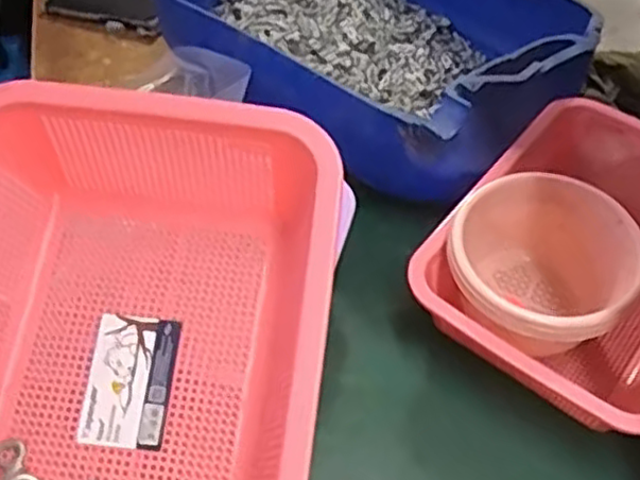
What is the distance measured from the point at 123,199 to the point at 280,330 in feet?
0.38

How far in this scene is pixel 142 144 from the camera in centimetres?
38.3

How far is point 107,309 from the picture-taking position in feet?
1.30

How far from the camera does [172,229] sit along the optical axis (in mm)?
420

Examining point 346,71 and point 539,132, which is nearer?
point 539,132

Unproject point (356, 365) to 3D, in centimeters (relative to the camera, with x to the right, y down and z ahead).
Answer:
(3.0, 10.4, 60.9)

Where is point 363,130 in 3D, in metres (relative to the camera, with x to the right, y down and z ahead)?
(0.039, -0.099, 0.666)

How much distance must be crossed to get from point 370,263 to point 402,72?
0.841ft

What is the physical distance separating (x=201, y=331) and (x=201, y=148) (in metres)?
0.10

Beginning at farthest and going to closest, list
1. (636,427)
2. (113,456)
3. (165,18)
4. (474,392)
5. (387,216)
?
(165,18), (387,216), (474,392), (636,427), (113,456)

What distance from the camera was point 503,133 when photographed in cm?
70.3

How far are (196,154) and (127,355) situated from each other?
11.2cm

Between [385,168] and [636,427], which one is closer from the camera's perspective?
[636,427]

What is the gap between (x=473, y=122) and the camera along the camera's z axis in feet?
2.22

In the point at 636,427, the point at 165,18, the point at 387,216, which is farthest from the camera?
the point at 165,18

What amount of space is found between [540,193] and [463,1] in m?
0.36

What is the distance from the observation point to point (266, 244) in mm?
410

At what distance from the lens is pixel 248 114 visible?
35.9 cm

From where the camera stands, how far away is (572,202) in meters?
0.63

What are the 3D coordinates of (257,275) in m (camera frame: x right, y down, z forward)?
(-0.035, 0.020, 0.405)

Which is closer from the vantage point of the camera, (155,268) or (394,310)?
(155,268)

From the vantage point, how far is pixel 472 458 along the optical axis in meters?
0.60

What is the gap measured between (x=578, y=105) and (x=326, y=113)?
0.820ft
